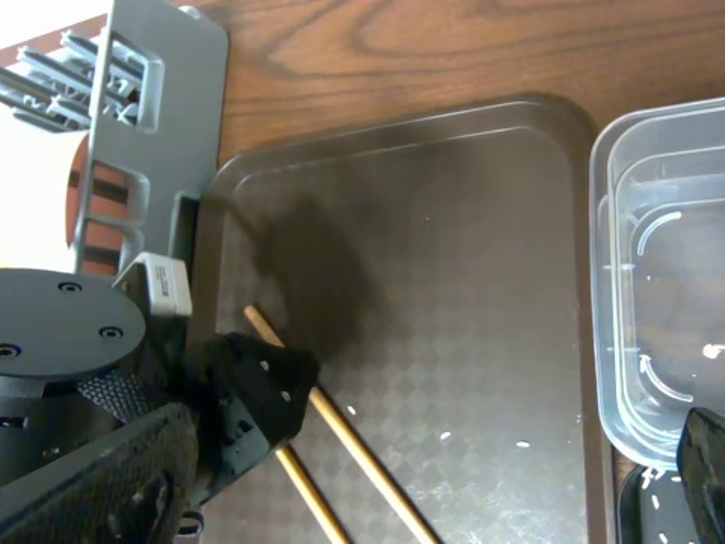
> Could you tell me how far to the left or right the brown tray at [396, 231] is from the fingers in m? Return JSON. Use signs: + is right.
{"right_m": -0.025}
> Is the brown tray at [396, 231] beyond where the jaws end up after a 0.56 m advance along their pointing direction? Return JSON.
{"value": false}
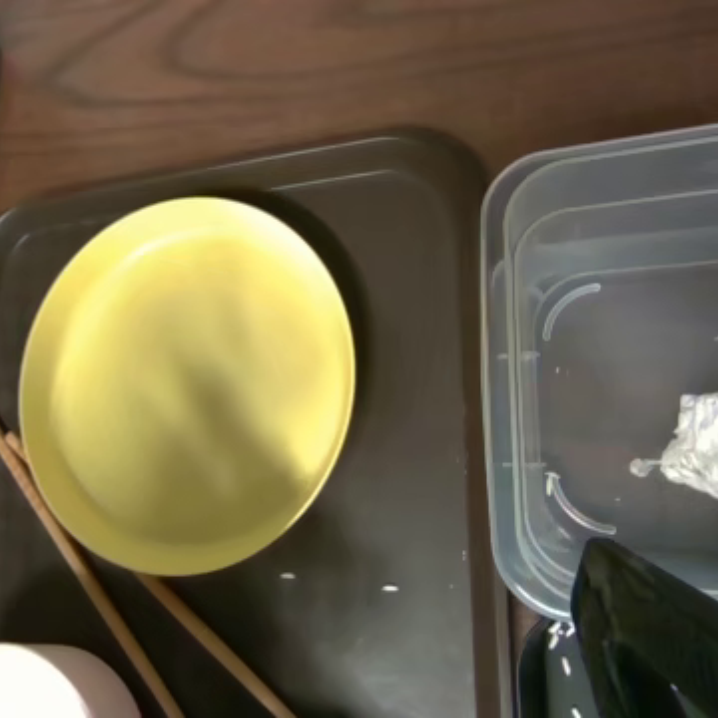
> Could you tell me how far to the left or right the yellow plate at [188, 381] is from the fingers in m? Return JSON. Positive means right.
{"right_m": -0.041}
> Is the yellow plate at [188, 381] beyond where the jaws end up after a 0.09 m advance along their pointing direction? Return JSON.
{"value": true}
